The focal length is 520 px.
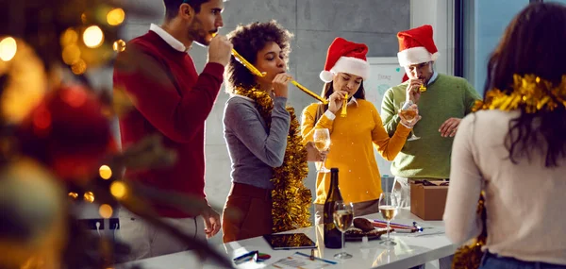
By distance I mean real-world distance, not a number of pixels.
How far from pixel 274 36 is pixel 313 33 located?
2464mm

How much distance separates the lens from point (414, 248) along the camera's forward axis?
1.83 metres

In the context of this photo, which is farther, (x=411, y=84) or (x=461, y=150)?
(x=411, y=84)

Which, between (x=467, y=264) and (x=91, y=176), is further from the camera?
(x=467, y=264)

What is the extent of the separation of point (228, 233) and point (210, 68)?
75cm

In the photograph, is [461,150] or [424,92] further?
[424,92]

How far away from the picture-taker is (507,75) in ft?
4.32

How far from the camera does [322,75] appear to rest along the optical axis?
10.3 ft

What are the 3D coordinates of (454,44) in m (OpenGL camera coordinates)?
(1.50, 0.79, -4.59)

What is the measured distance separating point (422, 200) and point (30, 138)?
216 cm

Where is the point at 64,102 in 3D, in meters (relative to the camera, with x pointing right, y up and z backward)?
(-0.12, 0.02, -0.30)

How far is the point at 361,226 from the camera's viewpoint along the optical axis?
2.00 meters

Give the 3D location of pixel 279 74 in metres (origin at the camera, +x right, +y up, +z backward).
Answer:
(-0.01, 0.27, -2.37)

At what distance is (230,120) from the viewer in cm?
221

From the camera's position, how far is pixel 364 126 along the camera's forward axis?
285 cm

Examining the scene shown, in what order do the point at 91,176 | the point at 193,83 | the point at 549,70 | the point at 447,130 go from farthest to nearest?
the point at 447,130 → the point at 193,83 → the point at 549,70 → the point at 91,176

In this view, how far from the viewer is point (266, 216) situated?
222cm

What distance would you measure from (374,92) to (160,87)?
4.59 meters

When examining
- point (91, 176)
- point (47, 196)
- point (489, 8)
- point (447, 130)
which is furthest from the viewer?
point (489, 8)

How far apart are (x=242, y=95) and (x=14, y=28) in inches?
80.1

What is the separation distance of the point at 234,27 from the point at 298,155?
2377 millimetres

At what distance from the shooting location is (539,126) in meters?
1.25

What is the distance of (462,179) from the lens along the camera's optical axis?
4.27ft
